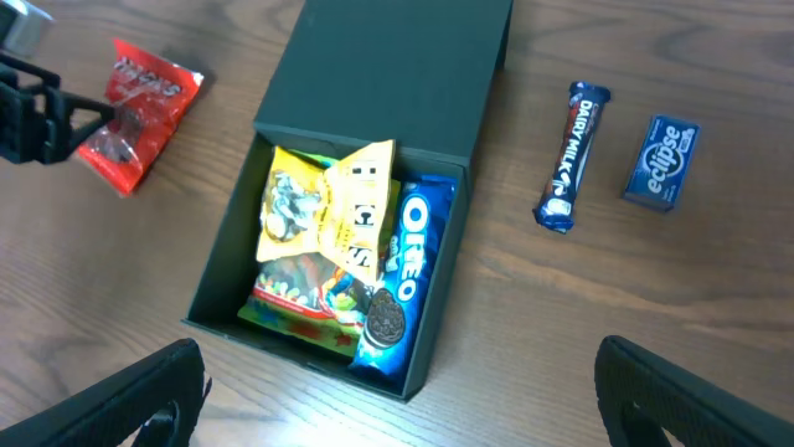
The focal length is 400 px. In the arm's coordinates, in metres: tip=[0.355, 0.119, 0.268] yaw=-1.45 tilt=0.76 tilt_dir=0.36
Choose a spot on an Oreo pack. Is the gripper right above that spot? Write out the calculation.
Oreo pack: pixel (381, 359)
Where the gripper would land: (464, 353)
Offset right in the picture ~ -0.061 m
Offset up in the picture ~ -0.005 m
Picture right, in the arm's axes = (cos(yaw), sin(yaw)) = (cos(-1.45), sin(-1.45)) = (0.121, -0.993)
Picture up, in the arm's axes = (-sin(yaw), cos(yaw)) = (0.993, 0.121)
Move = offset right * picture right + offset up * picture up = -0.061 * (0.121, -0.993) + (-0.005) * (0.993, 0.121) = (-0.012, 0.060) m
Goal = tip + move = (0.355, 0.119) + (-0.012, 0.060) = (0.343, 0.179) m
Distance to move = sqrt((-0.012)**2 + 0.060**2) = 0.061 m
Lined up (within 0.02 m)? 0.061 >= 0.02, so no
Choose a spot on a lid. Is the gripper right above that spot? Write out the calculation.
Lid: pixel (385, 73)
Where the gripper would land: (464, 353)
Offset right in the picture ~ -0.053 m
Offset up in the picture ~ 0.233 m
Picture right, in the arm's axes = (cos(yaw), sin(yaw)) = (cos(-1.45), sin(-1.45)) = (0.121, -0.993)
Picture up, in the arm's axes = (-sin(yaw), cos(yaw)) = (0.993, 0.121)
Move = offset right * picture right + offset up * picture up = -0.053 * (0.121, -0.993) + 0.233 * (0.993, 0.121) = (0.225, 0.081) m
Goal = tip + move = (0.355, 0.119) + (0.225, 0.081) = (0.580, 0.200) m
Distance to move = sqrt(0.225**2 + 0.081**2) = 0.239 m
Lined up (within 0.02 m)? 0.239 >= 0.02, so no
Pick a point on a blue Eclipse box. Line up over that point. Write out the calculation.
Blue Eclipse box: pixel (658, 178)
Where the gripper would land: (464, 353)
Offset right in the picture ~ 0.168 m
Offset up in the picture ~ 0.141 m
Picture right, in the arm's axes = (cos(yaw), sin(yaw)) = (cos(-1.45), sin(-1.45)) = (0.121, -0.993)
Picture up, in the arm's axes = (-sin(yaw), cos(yaw)) = (0.993, 0.121)
Move = offset right * picture right + offset up * picture up = 0.168 * (0.121, -0.993) + 0.141 * (0.993, 0.121) = (0.160, -0.150) m
Goal = tip + move = (0.355, 0.119) + (0.160, -0.150) = (0.515, -0.031) m
Distance to move = sqrt(0.160**2 + (-0.150)**2) = 0.219 m
Lined up before moving (within 0.02 m)? 0.219 >= 0.02, so no
